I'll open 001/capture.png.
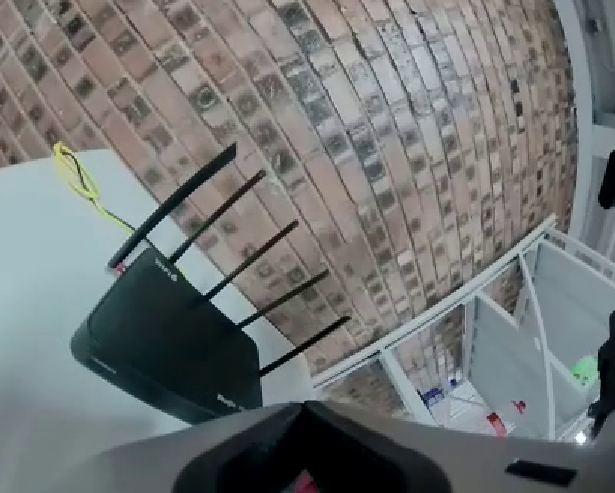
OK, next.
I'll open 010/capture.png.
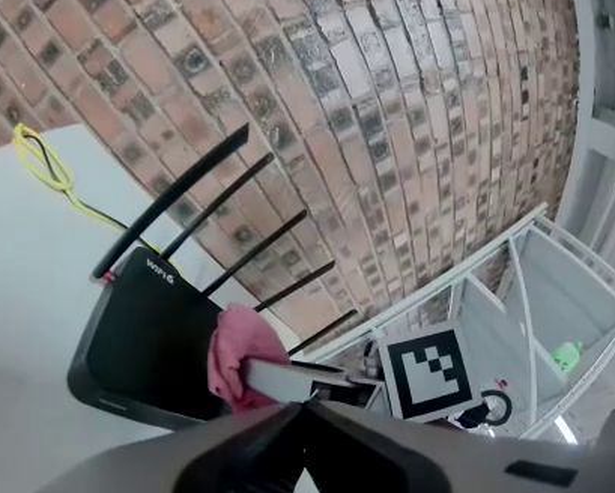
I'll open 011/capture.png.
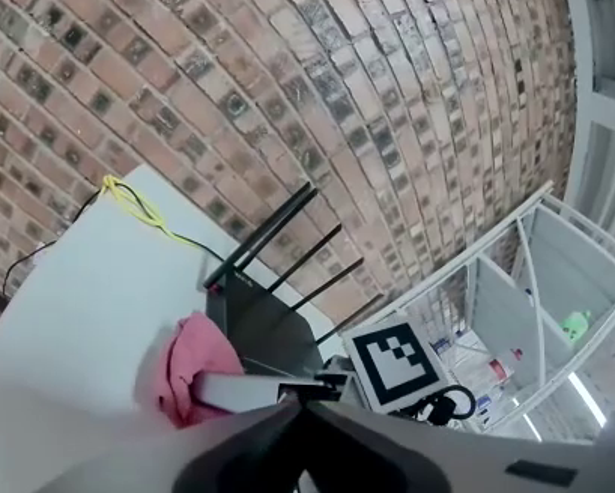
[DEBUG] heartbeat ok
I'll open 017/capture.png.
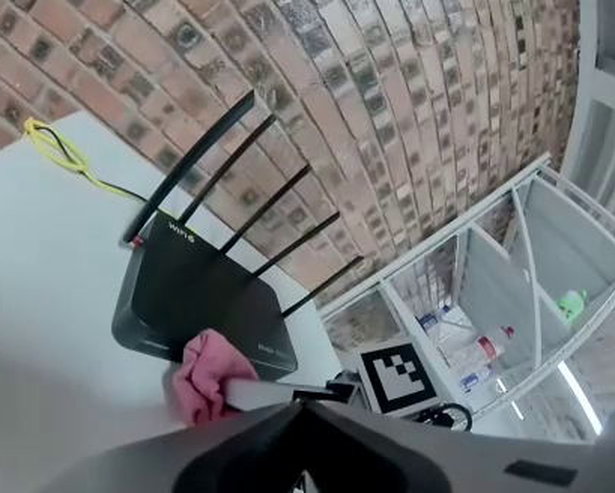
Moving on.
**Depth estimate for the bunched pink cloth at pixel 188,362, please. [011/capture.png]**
15.2 centimetres

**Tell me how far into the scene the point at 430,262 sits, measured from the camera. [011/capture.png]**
90.2 centimetres

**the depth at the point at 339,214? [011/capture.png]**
64.6 centimetres

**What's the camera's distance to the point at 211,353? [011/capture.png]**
17.2 centimetres

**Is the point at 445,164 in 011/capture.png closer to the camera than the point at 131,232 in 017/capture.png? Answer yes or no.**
No

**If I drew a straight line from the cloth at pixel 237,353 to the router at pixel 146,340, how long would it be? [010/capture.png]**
8.4 centimetres

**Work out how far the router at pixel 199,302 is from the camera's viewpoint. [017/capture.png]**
22.4 centimetres

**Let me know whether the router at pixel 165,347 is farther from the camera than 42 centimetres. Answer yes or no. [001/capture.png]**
No

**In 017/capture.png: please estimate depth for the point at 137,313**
14.9 centimetres

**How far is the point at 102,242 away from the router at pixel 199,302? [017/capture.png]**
13.2 centimetres

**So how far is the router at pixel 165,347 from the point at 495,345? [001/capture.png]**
114.9 centimetres

